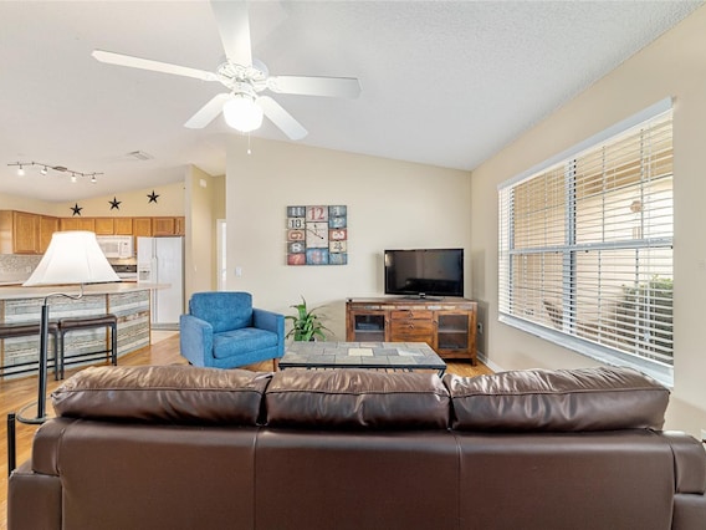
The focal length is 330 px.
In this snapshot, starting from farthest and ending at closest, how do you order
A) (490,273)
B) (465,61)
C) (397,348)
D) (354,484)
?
(490,273) → (397,348) → (465,61) → (354,484)

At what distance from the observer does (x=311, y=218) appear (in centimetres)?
436

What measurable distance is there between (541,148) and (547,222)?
616 mm

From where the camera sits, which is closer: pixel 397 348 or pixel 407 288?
pixel 397 348

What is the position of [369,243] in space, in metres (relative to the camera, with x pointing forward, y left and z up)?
(4.37, -0.22, 0.29)

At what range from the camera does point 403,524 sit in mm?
846

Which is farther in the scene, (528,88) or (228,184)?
(228,184)

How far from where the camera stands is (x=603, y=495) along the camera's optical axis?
836 millimetres

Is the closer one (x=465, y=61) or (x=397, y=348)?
(x=465, y=61)

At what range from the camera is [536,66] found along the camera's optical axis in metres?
2.08

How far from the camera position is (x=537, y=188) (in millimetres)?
2947

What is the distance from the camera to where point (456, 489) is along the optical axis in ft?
2.74

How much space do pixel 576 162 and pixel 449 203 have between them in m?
1.95

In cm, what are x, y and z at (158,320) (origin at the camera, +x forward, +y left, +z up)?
(572, 346, -98)

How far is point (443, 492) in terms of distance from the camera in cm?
84

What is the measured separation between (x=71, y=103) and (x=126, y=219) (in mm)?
3409

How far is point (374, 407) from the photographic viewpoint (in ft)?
2.94

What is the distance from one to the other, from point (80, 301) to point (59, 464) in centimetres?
374

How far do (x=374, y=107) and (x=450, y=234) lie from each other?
204cm

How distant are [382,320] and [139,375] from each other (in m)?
3.15

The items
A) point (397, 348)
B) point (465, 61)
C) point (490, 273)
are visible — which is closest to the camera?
point (465, 61)

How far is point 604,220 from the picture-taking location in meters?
2.16

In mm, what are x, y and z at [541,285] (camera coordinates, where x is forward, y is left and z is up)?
(2886, -1636, -179)
